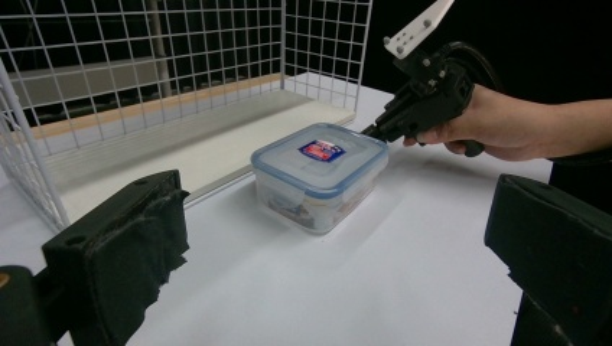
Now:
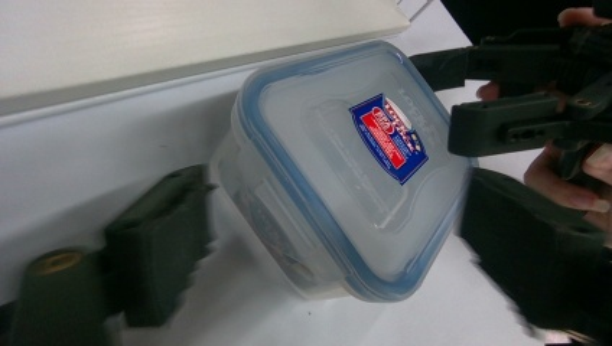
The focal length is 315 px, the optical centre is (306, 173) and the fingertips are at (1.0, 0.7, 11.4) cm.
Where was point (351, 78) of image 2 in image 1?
[298, 140]
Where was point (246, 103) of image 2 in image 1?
[252, 160]
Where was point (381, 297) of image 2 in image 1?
[326, 194]
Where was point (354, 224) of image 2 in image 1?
[308, 178]
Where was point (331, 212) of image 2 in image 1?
[296, 178]
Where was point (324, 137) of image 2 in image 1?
[287, 159]
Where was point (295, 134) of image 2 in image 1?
[274, 162]
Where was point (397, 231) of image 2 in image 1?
[331, 175]
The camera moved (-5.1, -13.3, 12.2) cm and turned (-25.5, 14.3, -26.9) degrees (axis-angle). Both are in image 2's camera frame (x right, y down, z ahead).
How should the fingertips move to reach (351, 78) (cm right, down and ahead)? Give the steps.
Match in image 1: (298, 140)
Lens distortion: small
Corrected for the turn = (298, 140) rotated by (25.5, -14.3, 26.9) degrees = (268, -40)
Parallax in y = -40 - 78 = -118 px
Pixels from centre = -40 - 173 = -213 px
Depth = (focal length · move down - pixels from centre · move ahead) / parallax = (315 · (-13.3) - (-213) · 12.2) / (-118) = (-4189.5 - (-2598.6)) / (-118) = -1590.9 / (-118) = 13.5 cm
Right of the camera = (x - centre x) · depth / focal length = (351 - 306) · 13.5 / 315 = 1.9 cm
Down from the camera = (y - centre y) · depth / focal length = (78 - 173) · 13.5 / 315 = -4.1 cm
From the fingertips = (right, down, depth) - fingertips = (1.9, -4.1, 13.5) - (1.0, 0.7, 11.4) = (0.9, -4.8, 2.1) cm
Between the fingers? no
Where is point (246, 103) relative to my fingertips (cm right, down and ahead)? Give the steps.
Match in image 1: (252, 160)
Lens distortion: small
Corrected for the turn = (252, 160) rotated by (25.5, -14.3, 26.9) degrees = (205, -48)
Parallax in y = -48 - 103 = -151 px
Pixels from centre = -48 - 173 = -221 px
Depth = (focal length · move down - pixels from centre · move ahead) / parallax = (315 · (-13.3) - (-221) · 12.2) / (-151) = (-4189.5 - (-2696.2)) / (-151) = -1493.3 / (-151) = 9.9 cm
Right of the camera = (x - centre x) · depth / focal length = (246 - 306) · 9.9 / 315 = -1.9 cm
Down from the camera = (y - centre y) · depth / focal length = (103 - 173) · 9.9 / 315 = -2.2 cm
From the fingertips = (right, down, depth) - fingertips = (-1.9, -2.2, 9.9) - (1.0, 0.7, 11.4) = (-2.9, -2.9, -1.5) cm
Between the fingers? no
